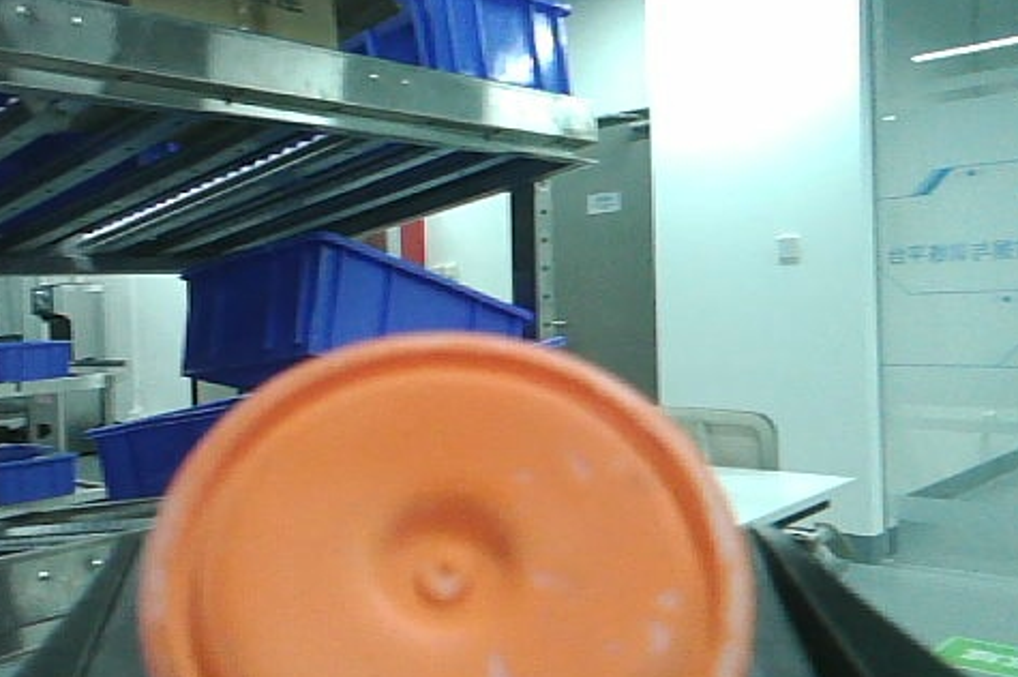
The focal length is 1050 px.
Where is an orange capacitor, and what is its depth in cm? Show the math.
Pixel: (442, 607)
Edges: (140, 596), (755, 596)
Size in the image = 755 - 140 = 615 px
True size ~ 4.8 cm
Distance from the camera = focal length * true size / size in the image = 1050 * 4.8 / 615 = 8.2 cm
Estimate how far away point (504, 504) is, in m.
0.09
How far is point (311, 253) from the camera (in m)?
1.51
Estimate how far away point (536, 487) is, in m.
0.09
